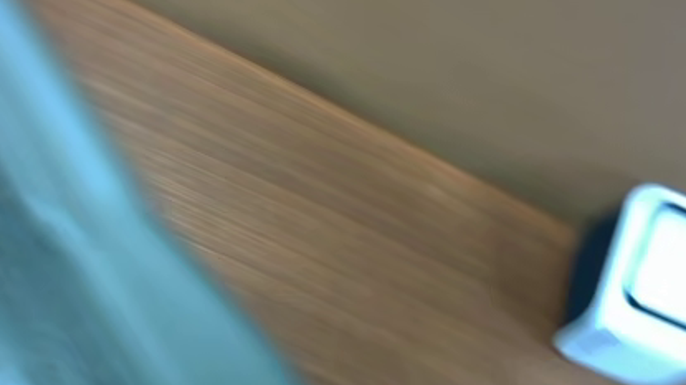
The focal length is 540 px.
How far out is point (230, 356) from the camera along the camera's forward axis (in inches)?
13.67

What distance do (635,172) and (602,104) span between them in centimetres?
7.3

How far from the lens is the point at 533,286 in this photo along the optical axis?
450 mm

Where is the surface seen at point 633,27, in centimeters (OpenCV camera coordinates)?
(18.0, -10.3, 36.7)

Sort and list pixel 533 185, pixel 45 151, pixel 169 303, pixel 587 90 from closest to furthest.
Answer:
pixel 169 303 < pixel 45 151 < pixel 587 90 < pixel 533 185

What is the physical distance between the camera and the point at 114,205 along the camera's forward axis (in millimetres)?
375

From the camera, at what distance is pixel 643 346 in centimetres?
38.4

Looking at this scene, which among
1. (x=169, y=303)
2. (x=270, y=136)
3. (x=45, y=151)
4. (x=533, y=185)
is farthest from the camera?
(x=533, y=185)

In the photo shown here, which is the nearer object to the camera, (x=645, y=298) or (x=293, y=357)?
(x=293, y=357)

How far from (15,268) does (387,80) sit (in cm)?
31.9

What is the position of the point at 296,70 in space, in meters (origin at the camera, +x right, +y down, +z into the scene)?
(-0.043, -0.108, 0.484)

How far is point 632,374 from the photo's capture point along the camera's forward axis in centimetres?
41.3

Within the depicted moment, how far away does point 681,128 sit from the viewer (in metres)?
0.41

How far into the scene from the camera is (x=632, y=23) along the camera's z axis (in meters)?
0.37

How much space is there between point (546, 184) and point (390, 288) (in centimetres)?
17.9

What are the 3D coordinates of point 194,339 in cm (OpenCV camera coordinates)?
(-10.0, 9.9, 34.5)

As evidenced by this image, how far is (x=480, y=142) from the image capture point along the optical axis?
1.579ft

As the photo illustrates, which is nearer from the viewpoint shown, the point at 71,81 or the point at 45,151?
the point at 45,151

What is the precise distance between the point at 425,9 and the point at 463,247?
0.608ft

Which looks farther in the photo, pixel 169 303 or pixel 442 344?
pixel 442 344

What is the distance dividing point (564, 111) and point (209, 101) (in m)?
0.28

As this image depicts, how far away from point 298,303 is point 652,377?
0.864ft

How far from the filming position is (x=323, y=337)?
14.71 inches
